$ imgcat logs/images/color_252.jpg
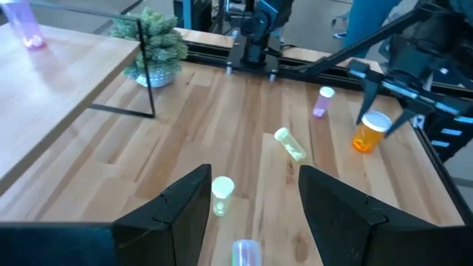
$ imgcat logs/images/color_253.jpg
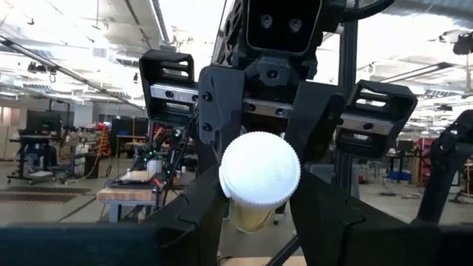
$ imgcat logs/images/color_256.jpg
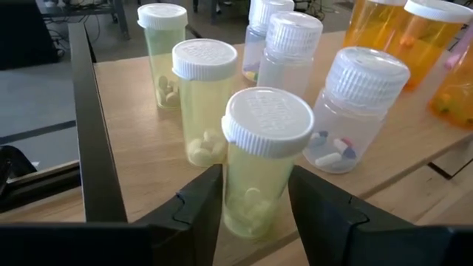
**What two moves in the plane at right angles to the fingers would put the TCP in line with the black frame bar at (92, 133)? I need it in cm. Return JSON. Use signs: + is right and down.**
{"right_cm": -7.3, "down_cm": -2.1}

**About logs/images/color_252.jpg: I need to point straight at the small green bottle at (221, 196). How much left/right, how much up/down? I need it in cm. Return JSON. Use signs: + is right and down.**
{"right_cm": -3.1, "down_cm": 11.0}

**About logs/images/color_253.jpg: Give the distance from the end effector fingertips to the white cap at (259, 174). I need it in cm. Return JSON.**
{"value_cm": 2.6}

